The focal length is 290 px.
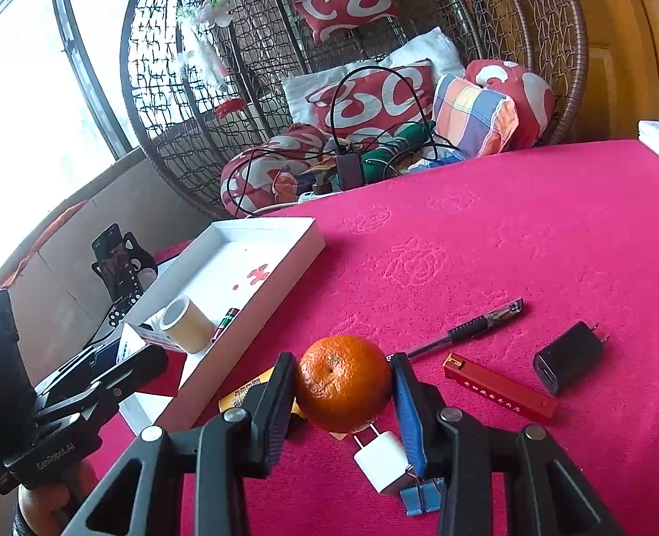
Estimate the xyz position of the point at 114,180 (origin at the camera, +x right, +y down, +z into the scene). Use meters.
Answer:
(-0.571, -0.238, 0.587)

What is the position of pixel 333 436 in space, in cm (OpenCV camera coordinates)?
(0.2, 11.6, 17.5)

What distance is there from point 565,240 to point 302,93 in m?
0.87

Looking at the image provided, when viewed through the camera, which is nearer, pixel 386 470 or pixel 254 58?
pixel 386 470

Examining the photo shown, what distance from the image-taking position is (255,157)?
1.868 ft

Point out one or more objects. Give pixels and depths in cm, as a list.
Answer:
- tray (299, 253): 31.8 cm
- red lighter box (498, 389): 13.5 cm
- pen (468, 326): 18.5 cm
- black charger (567, 356): 12.2 cm
- blue binder clip (421, 495): 11.3 cm
- white charger (381, 460): 12.8 cm

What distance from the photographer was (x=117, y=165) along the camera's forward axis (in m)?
0.61

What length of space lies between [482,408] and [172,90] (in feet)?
2.96

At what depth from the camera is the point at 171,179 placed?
0.55 m

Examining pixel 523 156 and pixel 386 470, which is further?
pixel 523 156

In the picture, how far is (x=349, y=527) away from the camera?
12.1 cm

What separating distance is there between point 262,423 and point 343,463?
0.12 metres

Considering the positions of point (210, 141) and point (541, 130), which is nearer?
point (541, 130)

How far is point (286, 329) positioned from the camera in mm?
276

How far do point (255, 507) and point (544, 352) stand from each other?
0.723 ft

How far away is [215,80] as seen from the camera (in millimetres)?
571

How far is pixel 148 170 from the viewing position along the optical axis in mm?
690

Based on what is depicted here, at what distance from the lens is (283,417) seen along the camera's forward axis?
8.9cm
